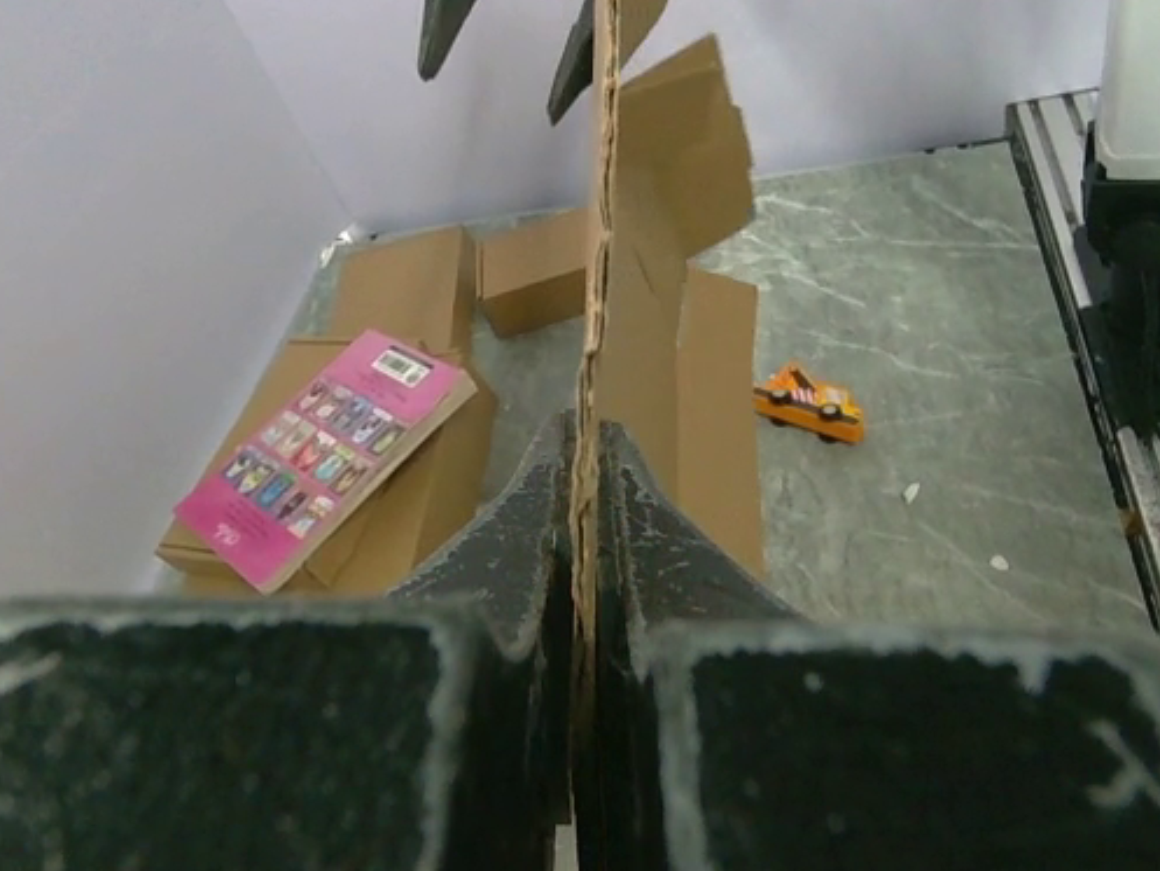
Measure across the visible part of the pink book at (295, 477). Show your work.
True size ≈ 19.5 cm
Edges: (219, 554), (420, 353)
Apparent size = √((420 − 219)² + (554 − 353)²) = 284 px
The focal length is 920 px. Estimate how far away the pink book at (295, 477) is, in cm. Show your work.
Depth = focal length × true size / apparent size = 920 × 19.5 / 284 = 63.2 cm
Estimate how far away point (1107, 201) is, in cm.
54.6
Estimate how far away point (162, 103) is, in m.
0.809
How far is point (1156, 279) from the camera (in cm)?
55.8
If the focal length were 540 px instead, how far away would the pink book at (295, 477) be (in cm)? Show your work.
Depth = focal length × true size / apparent size = 540 × 19.5 / 284 = 37.1 cm
